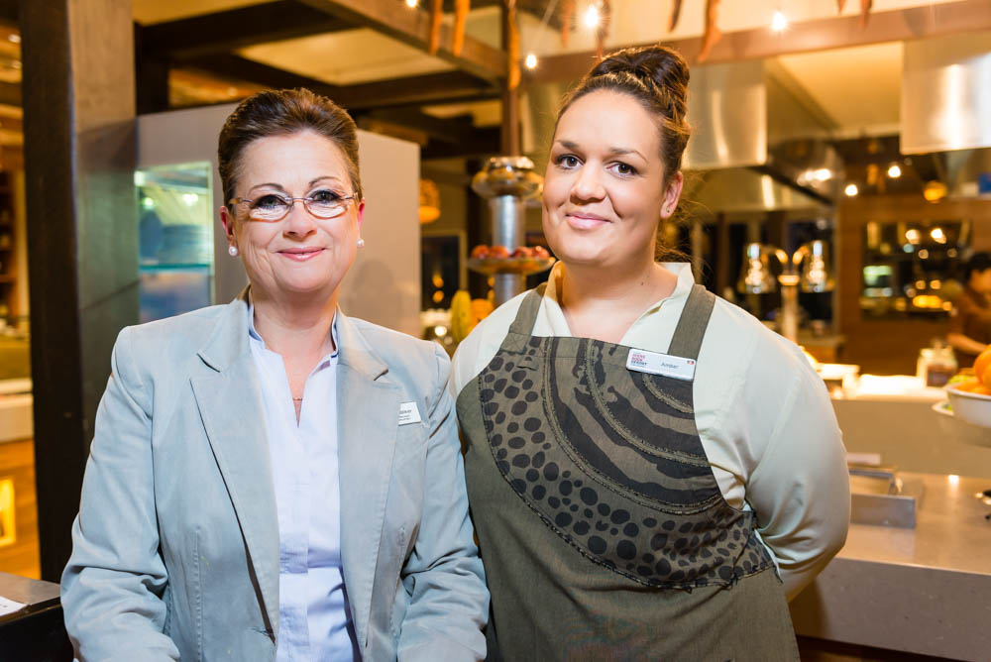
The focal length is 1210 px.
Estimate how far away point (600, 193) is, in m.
1.253
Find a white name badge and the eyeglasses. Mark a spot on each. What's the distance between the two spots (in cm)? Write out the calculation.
White name badge: pixel (661, 365), depth ≈ 125.8 cm
Eyeglasses: pixel (285, 204), depth ≈ 128.6 cm
Gap in the image plane ≈ 43.0 cm
Depth gap = 128.6 - 125.8 = 2.8 cm
Distance = √(gap in the image plane² + depth gap²) = √(43.0² + 2.8²) = 43.1 cm
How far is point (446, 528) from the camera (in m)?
1.329
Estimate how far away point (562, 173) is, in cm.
129.4
